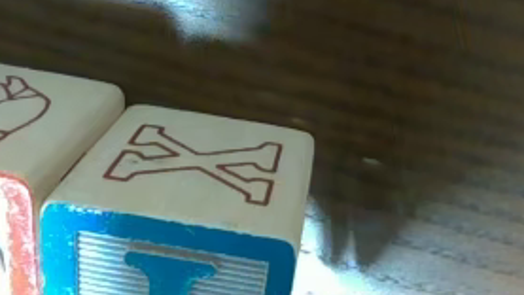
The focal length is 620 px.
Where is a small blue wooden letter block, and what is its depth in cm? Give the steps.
Pixel: (173, 214)
Edge pixels: (42, 236), (292, 278)
Apparent span = sqrt((292 - 42)^2 + (278 - 236)^2) = 254 px
Actual span: about 3.0 cm
Distance from the camera = focal length * actual span / apparent span = 620 * 3.0 / 254 = 7.3 cm
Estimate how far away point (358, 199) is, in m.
0.101
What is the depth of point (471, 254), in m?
0.105
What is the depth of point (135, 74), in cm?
9.3
